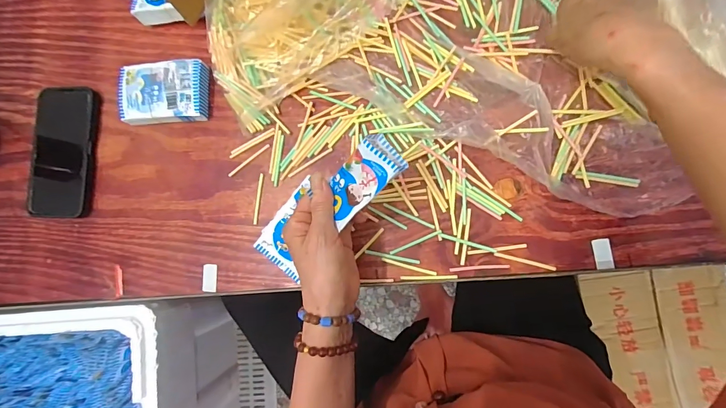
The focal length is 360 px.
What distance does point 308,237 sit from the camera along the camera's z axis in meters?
0.328

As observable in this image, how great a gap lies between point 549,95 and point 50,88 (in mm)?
634

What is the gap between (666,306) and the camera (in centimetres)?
69.0

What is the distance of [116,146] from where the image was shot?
0.469 meters

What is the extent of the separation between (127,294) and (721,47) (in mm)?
666

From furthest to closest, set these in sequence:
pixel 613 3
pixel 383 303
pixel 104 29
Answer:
1. pixel 383 303
2. pixel 104 29
3. pixel 613 3

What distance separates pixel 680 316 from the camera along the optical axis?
2.254 feet

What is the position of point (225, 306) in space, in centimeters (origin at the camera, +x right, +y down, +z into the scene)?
(-22.3, 16.7, 59.3)

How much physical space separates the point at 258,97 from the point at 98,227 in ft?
0.879

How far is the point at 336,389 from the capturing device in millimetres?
329

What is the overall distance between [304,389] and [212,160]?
0.934ft

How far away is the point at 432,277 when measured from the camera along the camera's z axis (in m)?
0.404

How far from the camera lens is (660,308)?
691 mm

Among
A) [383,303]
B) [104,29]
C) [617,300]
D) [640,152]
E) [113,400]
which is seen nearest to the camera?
[640,152]

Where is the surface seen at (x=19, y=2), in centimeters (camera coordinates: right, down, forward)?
(-48.2, -28.3, 51.2)

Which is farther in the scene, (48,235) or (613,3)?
(48,235)

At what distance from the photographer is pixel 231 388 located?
0.603 metres

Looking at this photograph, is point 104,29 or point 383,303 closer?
point 104,29

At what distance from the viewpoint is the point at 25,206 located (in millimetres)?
468

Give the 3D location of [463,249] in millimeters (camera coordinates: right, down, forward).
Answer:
(111, 50, 401)

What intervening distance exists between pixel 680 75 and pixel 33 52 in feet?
2.441

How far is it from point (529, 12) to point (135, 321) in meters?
0.579

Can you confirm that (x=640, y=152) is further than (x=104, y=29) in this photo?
No
